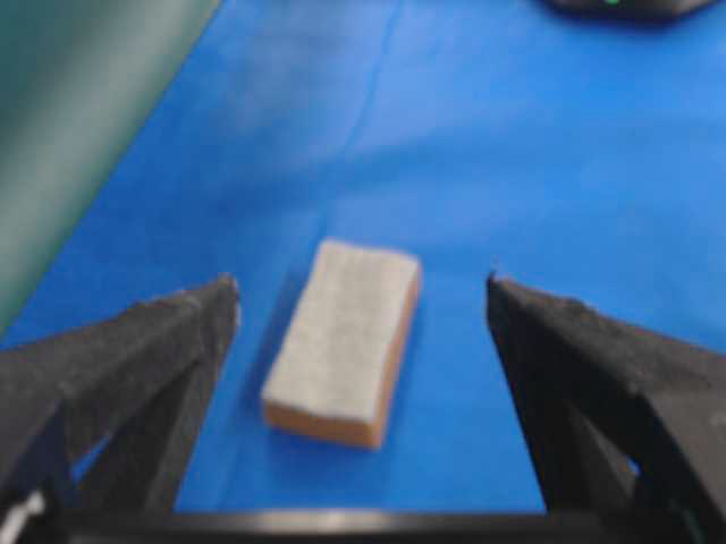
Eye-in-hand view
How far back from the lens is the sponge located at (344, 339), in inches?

13.4

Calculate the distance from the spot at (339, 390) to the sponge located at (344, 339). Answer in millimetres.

27

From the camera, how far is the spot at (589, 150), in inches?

18.2

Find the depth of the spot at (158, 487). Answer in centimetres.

12.4

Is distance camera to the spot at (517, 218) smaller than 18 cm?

No.

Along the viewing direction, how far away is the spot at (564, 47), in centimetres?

54.2

